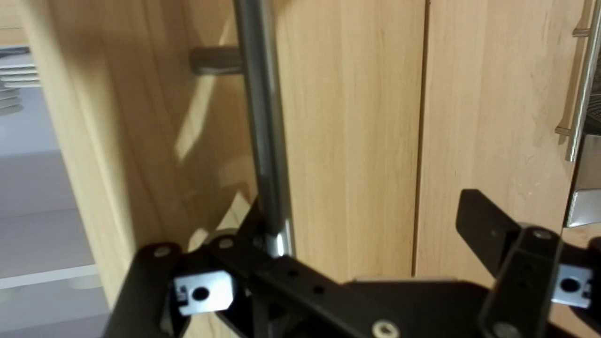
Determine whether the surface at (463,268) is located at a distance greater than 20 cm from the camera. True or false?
True

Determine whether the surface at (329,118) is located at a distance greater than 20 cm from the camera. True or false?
True

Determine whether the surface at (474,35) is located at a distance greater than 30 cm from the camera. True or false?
True

